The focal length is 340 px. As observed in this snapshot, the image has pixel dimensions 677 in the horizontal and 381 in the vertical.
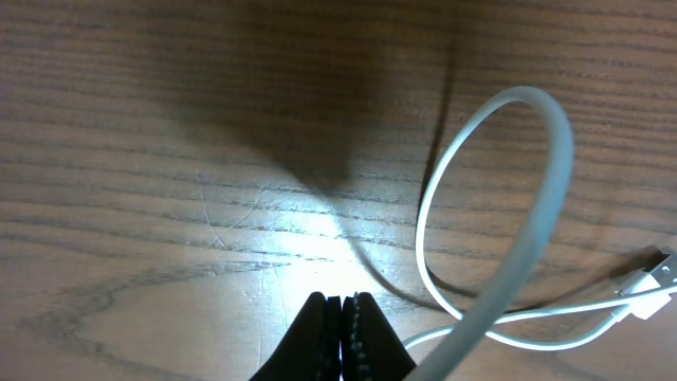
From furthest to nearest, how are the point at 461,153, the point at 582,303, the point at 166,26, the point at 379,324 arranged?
the point at 582,303
the point at 461,153
the point at 166,26
the point at 379,324

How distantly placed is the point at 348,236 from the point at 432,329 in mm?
61

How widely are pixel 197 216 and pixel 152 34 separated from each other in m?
0.060

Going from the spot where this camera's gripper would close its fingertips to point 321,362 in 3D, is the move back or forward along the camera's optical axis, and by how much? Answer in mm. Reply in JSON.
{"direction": "back", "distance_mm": 26}

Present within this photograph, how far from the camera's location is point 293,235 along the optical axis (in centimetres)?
12.8

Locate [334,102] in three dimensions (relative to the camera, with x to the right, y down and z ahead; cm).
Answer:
(-0.2, -2.9, 11.0)

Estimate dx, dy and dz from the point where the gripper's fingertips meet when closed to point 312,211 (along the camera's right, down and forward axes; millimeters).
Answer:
(-9, -26, 30)

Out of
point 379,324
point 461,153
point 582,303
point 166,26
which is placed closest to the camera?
point 379,324

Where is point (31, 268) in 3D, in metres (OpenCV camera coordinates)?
(-0.116, 0.029, 0.128)

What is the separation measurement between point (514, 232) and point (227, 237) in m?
0.110

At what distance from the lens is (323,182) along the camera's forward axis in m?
0.121

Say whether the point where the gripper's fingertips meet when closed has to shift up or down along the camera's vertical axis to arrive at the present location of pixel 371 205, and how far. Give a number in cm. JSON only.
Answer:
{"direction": "up", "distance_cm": 2.8}

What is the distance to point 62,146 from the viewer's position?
11.1 cm

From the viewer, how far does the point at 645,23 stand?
106 mm

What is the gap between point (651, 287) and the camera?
0.473ft

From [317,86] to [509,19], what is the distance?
62 millimetres

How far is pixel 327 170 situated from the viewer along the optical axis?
11.9cm

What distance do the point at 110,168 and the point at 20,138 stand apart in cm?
2.7

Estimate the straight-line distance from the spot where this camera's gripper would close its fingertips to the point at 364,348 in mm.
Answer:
31

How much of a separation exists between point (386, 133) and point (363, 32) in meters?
0.032

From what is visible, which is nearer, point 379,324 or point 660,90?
point 379,324

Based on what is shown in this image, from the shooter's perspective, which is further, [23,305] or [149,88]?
[23,305]

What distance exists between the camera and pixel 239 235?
0.417 feet

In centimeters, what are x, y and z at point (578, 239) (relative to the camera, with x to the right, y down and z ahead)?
(9.5, 1.9, 13.6)

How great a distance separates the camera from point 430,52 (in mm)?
106

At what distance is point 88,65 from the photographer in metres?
0.102
